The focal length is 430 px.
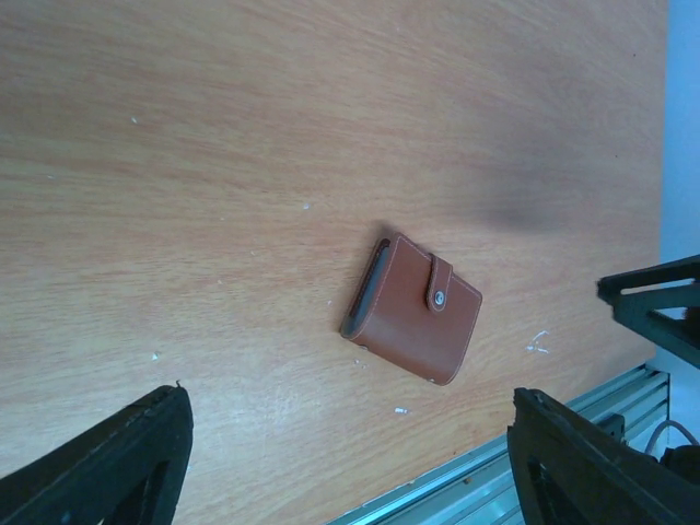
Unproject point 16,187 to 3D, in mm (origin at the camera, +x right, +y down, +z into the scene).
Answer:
(-131, -29, 169)

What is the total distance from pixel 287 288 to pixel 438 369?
0.130 metres

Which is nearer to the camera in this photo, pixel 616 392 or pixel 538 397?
pixel 538 397

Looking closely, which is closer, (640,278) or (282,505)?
(282,505)

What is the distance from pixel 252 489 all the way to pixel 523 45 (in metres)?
0.423

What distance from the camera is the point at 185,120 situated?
20.8 centimetres

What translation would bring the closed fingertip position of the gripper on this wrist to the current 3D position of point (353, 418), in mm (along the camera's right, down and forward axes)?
(4, 71, 187)

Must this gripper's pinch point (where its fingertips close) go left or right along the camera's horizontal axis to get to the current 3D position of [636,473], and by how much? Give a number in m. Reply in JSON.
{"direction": "right", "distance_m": 0.040}

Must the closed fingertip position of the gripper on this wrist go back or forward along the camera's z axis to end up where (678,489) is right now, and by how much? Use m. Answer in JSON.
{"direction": "back", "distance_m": 0.039}

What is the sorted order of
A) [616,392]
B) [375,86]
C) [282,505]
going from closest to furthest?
[282,505] < [375,86] < [616,392]

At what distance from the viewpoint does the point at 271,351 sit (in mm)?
243

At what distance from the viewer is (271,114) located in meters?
0.238

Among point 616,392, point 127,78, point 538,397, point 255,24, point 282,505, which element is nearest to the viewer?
point 538,397

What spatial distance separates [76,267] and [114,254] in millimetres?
16

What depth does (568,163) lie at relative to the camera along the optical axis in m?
0.456

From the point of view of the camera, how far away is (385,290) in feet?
0.886

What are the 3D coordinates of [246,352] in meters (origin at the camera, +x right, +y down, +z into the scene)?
(-0.054, 0.051, 0.233)

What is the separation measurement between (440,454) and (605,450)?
30.5 centimetres

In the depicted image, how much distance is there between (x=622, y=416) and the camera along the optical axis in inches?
22.03

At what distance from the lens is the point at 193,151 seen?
0.211m

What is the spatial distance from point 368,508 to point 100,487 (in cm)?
27.7

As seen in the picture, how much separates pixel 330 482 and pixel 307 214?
0.171 m

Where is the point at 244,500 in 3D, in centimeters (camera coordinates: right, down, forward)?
(-5.7, 13.4, 23.6)

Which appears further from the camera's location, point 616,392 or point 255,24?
point 616,392

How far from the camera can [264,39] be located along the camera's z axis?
0.233 m

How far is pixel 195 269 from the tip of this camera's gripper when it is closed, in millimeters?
144

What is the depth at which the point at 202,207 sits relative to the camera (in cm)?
21.5
